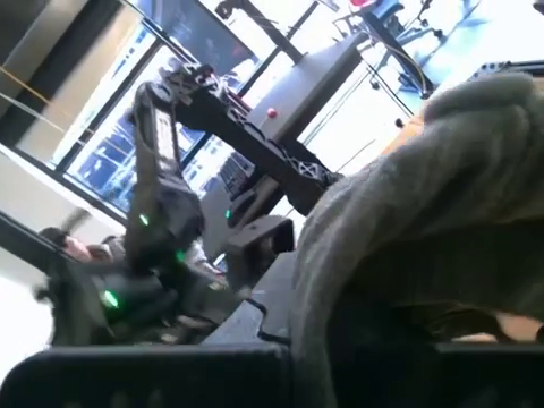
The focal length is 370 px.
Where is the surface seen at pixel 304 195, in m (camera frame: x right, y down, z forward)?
(0.054, -0.014, 0.611)

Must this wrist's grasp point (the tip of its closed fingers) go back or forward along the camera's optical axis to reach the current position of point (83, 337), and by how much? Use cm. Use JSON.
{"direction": "forward", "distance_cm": 15.1}

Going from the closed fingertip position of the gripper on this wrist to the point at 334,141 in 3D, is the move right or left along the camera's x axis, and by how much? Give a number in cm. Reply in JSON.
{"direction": "right", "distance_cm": 56.9}

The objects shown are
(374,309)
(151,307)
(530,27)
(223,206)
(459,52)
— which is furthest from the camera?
(459,52)

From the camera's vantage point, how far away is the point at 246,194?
113.8cm

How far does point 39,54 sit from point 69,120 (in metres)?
0.541

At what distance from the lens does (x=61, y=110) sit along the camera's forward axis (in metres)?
3.075

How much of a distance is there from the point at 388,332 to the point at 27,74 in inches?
142.10

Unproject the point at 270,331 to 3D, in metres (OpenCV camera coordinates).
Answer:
(0.000, 0.021, 0.061)

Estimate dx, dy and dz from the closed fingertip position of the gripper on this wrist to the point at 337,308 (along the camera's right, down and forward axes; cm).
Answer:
(0.3, 0.1, -3.9)

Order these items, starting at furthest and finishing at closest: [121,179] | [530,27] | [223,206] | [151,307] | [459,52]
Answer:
1. [121,179]
2. [459,52]
3. [530,27]
4. [223,206]
5. [151,307]

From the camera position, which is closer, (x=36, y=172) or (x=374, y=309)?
(x=374, y=309)

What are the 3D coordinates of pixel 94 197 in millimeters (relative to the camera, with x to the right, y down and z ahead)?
(-1607, -57, 3295)

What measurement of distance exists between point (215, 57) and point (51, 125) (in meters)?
2.523

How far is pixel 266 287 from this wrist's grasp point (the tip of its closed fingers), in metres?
0.031

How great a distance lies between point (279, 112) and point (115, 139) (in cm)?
246.9

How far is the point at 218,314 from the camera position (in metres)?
0.276

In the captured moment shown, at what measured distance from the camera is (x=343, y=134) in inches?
130.62

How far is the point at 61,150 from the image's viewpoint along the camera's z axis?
10.340ft

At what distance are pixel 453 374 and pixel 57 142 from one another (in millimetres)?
3653

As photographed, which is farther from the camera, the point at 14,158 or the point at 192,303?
the point at 14,158

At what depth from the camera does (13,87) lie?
2885mm

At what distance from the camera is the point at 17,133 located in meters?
3.024

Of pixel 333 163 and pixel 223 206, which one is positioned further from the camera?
pixel 333 163

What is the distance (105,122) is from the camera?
3.192m

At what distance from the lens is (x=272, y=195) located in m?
1.074

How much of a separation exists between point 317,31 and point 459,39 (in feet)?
3.851
